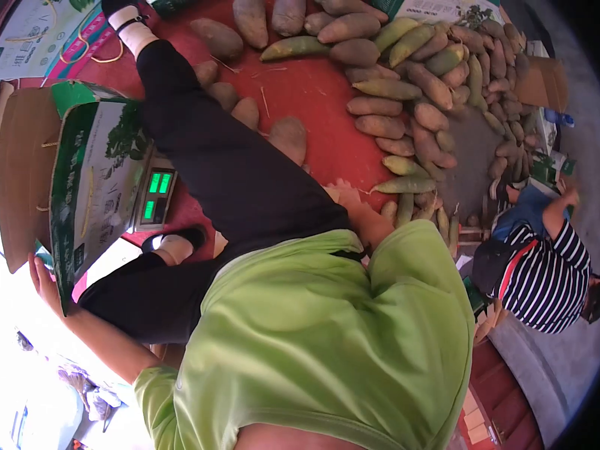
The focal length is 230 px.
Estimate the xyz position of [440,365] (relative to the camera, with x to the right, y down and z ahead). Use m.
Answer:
(0.111, 0.106, 0.126)

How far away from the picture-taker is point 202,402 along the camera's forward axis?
169 mm

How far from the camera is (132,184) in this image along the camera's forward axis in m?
0.419

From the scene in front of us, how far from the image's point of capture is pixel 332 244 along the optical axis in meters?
0.343

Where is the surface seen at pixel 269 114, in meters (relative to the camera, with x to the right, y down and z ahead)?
(-0.075, -0.294, 0.561)

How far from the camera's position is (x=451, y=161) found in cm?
65.8

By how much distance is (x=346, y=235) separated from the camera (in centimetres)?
35.4

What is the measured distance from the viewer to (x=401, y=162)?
0.630m

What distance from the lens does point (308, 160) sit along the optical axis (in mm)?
638

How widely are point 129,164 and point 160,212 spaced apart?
24.9 centimetres

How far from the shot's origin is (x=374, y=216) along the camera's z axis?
43.3cm

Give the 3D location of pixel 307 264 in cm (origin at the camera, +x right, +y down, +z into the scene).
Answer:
(1.1, 5.2, 30.5)

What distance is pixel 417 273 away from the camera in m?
0.222
